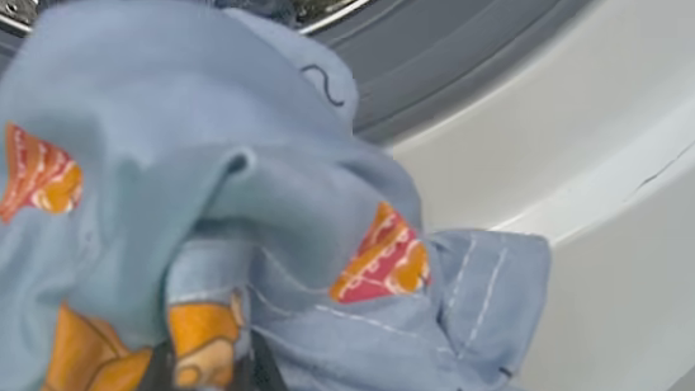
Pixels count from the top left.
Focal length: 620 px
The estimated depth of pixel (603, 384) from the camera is 387 mm.
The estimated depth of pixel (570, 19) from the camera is 229 mm.
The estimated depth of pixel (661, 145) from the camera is 261 mm.
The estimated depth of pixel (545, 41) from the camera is 232 mm.
